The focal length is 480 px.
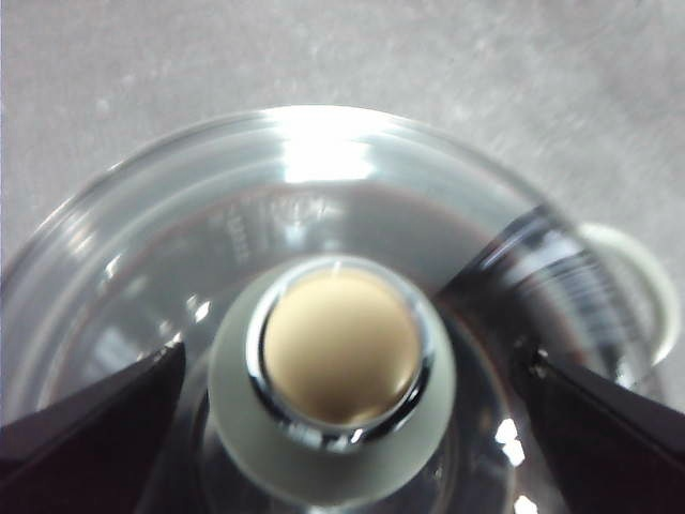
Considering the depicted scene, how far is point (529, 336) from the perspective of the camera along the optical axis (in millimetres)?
198

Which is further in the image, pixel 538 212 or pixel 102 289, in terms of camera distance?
pixel 538 212

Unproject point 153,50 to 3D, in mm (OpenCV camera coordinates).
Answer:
(-171, -180, 425)

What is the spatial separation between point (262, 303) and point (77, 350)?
0.102m

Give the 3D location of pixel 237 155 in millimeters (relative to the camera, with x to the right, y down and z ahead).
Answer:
(-49, -44, 210)

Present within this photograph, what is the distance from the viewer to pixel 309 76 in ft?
1.391

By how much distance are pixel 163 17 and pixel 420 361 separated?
0.446m

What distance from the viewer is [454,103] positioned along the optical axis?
421mm

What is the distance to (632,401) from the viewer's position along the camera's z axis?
9.4 centimetres

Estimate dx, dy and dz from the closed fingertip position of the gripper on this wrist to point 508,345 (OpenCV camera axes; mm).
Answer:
(64, 9, 65)

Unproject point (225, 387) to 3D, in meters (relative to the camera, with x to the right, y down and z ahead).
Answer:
(-0.034, 0.035, 0.132)

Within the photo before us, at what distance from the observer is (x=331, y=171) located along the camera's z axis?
21.5 centimetres

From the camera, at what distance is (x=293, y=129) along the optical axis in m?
0.215

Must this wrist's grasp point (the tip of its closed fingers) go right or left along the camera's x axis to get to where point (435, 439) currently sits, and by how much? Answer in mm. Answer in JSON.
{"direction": "right", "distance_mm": 23}

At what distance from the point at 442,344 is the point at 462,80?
1.158ft

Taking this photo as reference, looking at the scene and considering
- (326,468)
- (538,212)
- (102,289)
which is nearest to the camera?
(326,468)

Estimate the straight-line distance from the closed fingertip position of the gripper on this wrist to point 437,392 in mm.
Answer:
26

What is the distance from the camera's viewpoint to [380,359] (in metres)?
0.117

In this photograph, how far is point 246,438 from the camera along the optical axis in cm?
12.7

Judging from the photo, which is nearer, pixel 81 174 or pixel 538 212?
pixel 538 212

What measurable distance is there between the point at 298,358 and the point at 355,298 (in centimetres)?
2.1

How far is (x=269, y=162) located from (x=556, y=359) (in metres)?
0.144

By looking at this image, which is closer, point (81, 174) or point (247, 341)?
point (247, 341)

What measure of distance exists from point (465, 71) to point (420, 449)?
15.32 inches

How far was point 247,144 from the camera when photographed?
8.28 inches

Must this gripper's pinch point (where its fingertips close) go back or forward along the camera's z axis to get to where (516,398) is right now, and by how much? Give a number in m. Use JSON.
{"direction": "forward", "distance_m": 0.058}

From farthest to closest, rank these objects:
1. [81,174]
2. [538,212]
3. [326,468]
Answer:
[81,174]
[538,212]
[326,468]
